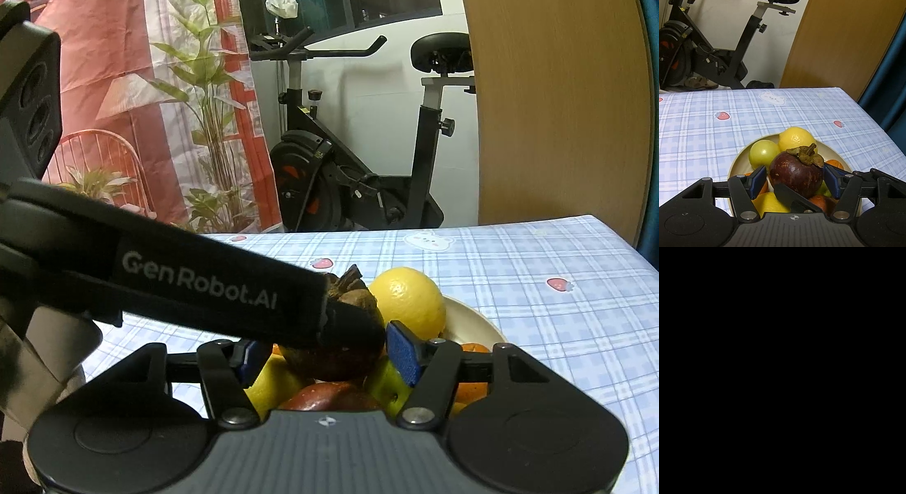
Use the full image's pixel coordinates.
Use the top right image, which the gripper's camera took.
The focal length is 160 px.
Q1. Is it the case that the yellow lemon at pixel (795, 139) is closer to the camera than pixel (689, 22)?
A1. Yep

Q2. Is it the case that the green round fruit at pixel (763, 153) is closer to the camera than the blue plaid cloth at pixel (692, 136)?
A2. Yep

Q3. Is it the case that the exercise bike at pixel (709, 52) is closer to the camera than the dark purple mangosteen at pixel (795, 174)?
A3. Nope

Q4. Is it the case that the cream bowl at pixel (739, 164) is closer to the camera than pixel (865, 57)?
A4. Yep

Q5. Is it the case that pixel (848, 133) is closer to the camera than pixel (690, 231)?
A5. Nope

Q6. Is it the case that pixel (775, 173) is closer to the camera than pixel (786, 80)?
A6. Yep

